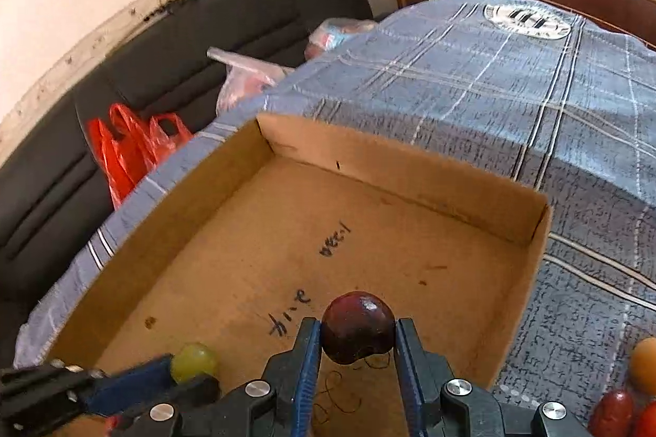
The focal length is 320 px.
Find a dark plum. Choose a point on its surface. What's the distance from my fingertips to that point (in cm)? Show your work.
Where the fingertips would meet: pixel (357, 332), depth: about 12.9 cm
Dark plum: pixel (357, 328), depth: about 11.4 cm
Ahead = object depth - fingertip depth = 11.4 - 12.9 = -1.5 cm
Right of the fingertips: about 0.0 cm
Down from the fingertips: about -0.6 cm
Total distance = sqrt(ahead^2 + right^2 + down^2) = sqrt((-1.5)^2 + 0.0^2 + (-0.6)^2) = 1.6 cm
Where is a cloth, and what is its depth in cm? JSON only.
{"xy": [608, 104], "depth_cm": 20.5}
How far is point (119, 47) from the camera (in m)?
0.71
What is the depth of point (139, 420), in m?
0.06
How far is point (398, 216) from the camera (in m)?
0.18
